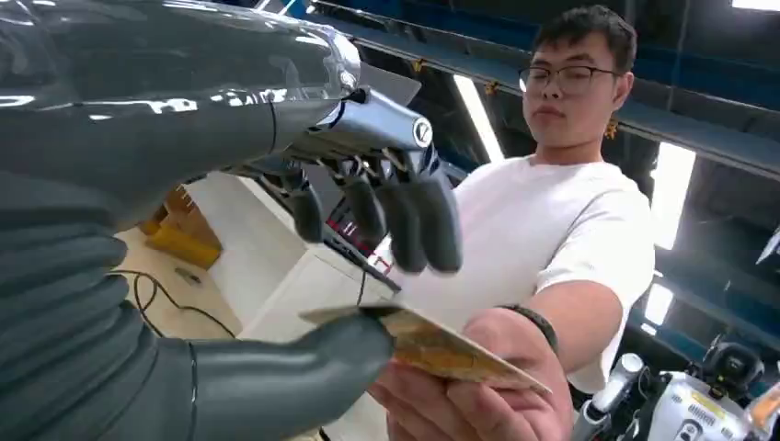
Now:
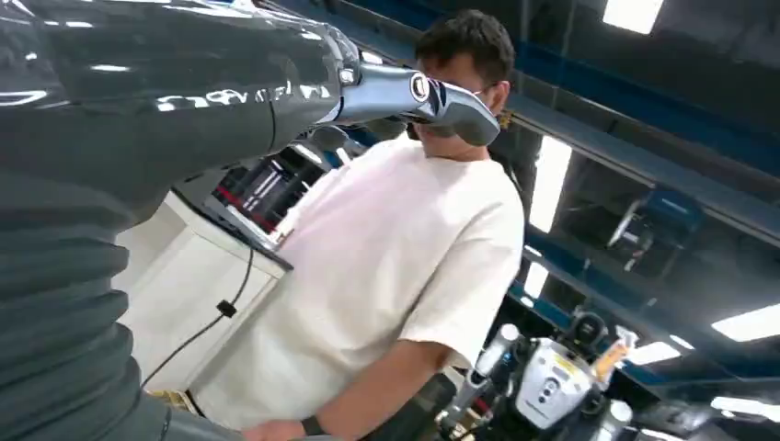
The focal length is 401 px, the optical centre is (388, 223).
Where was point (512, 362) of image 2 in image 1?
[637, 398]
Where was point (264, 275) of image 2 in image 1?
[375, 295]
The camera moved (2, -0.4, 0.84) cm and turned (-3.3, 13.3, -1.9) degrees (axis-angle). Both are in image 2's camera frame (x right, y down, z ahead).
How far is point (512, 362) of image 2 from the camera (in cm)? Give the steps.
Same point in image 1: (637, 398)
Lens distortion: small
Without the rotation = (637, 398) rotated by (3.3, -13.3, 1.9) degrees = (514, 361)
Shift in x = 514 − 512 = 2 px, too small to triangulate
Depth by eye ≈ 183.8 cm
